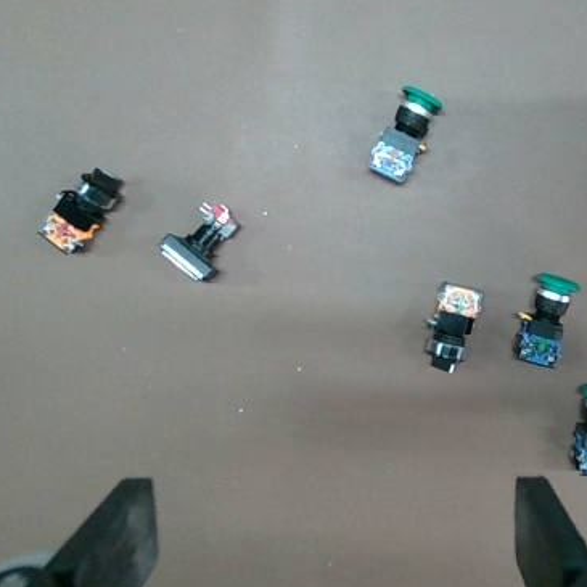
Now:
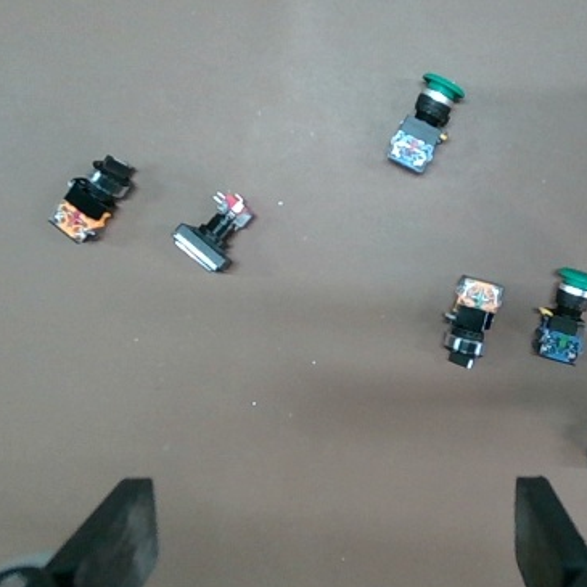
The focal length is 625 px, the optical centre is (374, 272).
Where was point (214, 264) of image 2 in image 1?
[201, 273]
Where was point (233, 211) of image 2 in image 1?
[219, 221]
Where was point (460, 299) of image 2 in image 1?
[441, 305]
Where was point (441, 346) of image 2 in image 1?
[424, 352]
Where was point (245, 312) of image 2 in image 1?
[231, 321]
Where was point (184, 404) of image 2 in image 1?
[172, 412]
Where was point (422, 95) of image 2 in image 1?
[401, 107]
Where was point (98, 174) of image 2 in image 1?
[87, 186]
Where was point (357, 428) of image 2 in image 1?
[343, 433]
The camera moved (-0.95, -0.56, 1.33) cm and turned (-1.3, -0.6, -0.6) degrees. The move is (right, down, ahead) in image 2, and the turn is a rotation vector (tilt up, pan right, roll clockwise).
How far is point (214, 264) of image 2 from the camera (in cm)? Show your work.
In image 1: (201, 273)
Lens distortion: small
With the camera's turn undone = (201, 273) rotated by (1.3, 0.6, 0.6) degrees = (208, 257)
Shift in y = 257 - 264 = -7 px, too small to triangulate
Estimated depth: about 53.1 cm
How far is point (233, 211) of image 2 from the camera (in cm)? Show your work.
In image 1: (219, 221)
Lens distortion: small
With the camera's turn undone = (219, 221) rotated by (1.3, 0.6, 0.6) degrees = (226, 205)
Shift in x = 226 - 233 = -7 px, too small to triangulate
Estimated depth: about 53.3 cm
